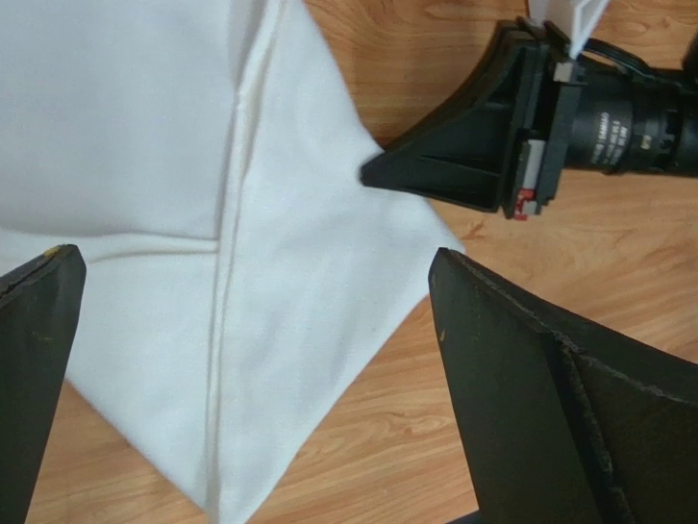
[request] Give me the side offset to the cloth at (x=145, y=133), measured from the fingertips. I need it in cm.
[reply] 6.0 cm to the left
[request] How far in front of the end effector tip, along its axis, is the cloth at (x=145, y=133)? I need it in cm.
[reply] 14.8 cm
